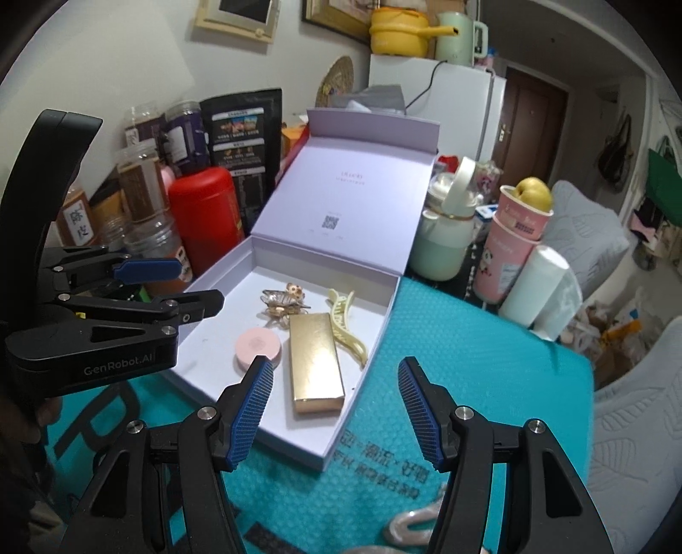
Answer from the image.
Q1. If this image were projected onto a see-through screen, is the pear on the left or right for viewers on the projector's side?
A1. right

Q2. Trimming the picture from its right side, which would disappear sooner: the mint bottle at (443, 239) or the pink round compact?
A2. the mint bottle

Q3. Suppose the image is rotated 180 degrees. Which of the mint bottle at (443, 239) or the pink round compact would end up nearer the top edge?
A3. the pink round compact

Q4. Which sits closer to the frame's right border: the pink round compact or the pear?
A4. the pear

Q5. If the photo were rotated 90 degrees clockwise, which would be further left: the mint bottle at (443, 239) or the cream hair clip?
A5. the cream hair clip

